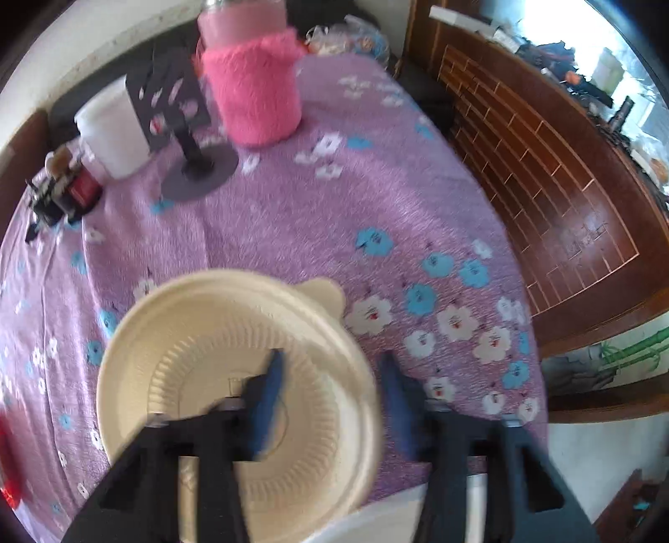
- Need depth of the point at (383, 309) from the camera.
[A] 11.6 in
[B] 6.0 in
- B
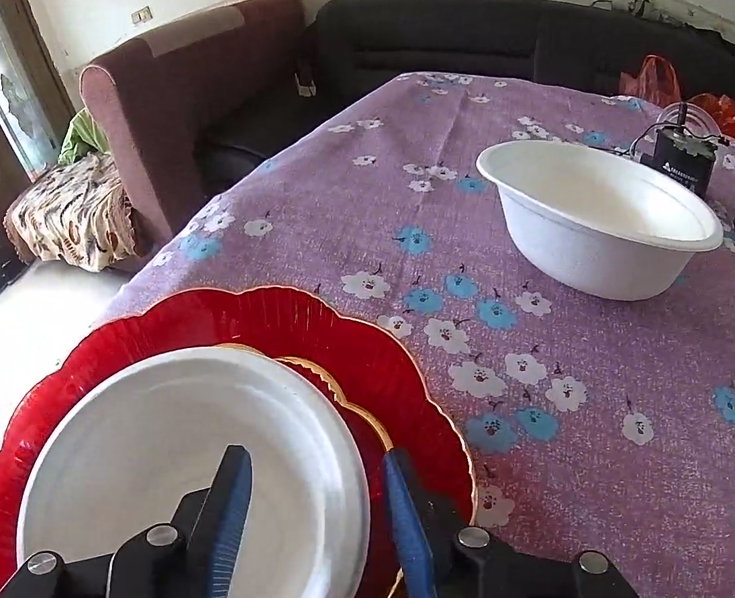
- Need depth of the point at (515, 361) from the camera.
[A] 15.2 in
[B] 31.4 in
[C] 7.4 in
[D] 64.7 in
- C
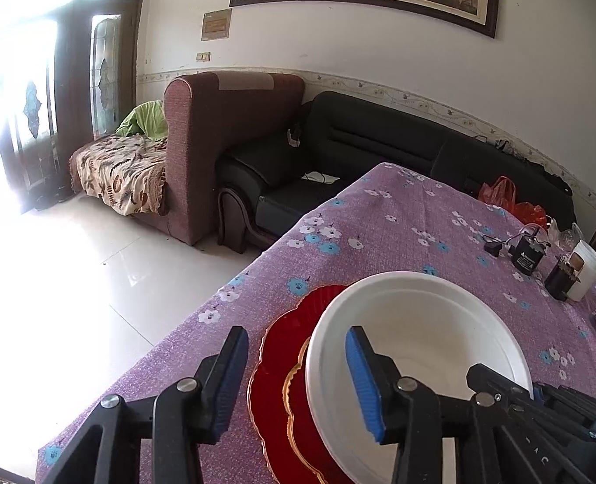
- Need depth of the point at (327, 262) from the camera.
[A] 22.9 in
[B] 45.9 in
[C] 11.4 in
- C
